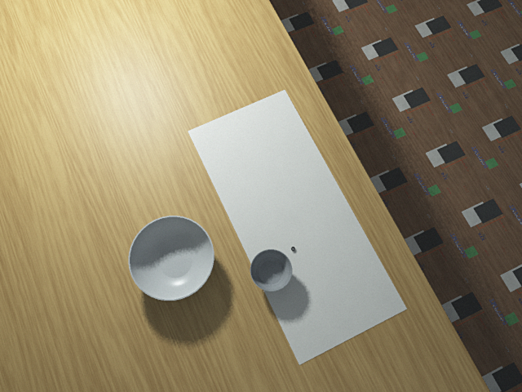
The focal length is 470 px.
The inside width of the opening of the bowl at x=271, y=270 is 96 millimetres.
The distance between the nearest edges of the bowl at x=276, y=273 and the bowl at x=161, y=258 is 87 millimetres.
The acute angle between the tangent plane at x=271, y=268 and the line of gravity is 90°.
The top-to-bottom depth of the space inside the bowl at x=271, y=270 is 42 millimetres.
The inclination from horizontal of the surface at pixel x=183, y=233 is 41°.
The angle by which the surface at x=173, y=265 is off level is 0°.
